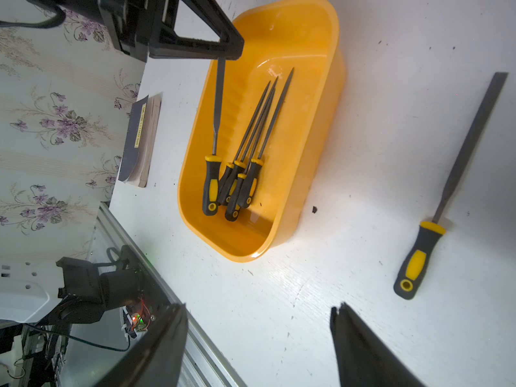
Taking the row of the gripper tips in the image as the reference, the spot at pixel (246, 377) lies below it.
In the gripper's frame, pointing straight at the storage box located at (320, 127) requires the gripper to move up.
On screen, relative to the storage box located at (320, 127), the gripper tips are lower.
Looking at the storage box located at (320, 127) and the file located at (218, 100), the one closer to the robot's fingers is the storage box.
